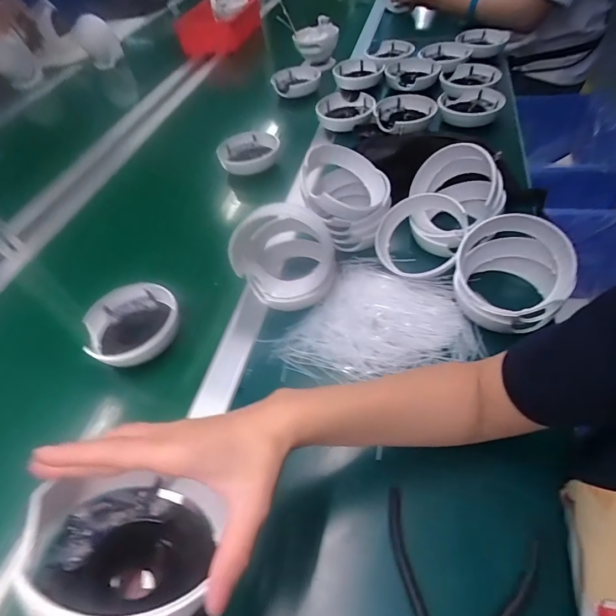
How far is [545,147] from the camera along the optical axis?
1.120m

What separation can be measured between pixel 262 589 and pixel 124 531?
20.0cm

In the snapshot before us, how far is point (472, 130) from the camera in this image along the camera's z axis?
0.711 m

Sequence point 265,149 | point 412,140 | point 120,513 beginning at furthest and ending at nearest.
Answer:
point 265,149
point 412,140
point 120,513

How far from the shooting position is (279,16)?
1005 millimetres

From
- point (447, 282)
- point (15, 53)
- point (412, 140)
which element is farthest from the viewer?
point (15, 53)

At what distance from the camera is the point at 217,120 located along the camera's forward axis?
1431 mm

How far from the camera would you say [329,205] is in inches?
19.49

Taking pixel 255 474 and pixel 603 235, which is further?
pixel 603 235

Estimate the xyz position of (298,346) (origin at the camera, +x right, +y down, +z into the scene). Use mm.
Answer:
(-11, 47, 463)

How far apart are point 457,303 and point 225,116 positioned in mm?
1295

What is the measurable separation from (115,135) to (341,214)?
134.9cm

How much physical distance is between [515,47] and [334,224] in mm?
938

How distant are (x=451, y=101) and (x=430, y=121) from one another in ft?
0.332

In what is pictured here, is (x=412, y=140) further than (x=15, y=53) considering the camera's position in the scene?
No

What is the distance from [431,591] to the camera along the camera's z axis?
30.5cm

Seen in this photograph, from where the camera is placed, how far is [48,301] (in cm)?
76.4

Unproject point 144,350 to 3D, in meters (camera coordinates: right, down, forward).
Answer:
(-0.201, 0.053, 0.470)

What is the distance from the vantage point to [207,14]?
3.870 feet

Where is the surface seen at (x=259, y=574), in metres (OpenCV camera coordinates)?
(-0.048, 0.267, 0.383)

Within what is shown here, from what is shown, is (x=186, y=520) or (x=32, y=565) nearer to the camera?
(x=32, y=565)

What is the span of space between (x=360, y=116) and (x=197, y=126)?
2.948 feet

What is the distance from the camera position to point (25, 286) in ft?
2.362
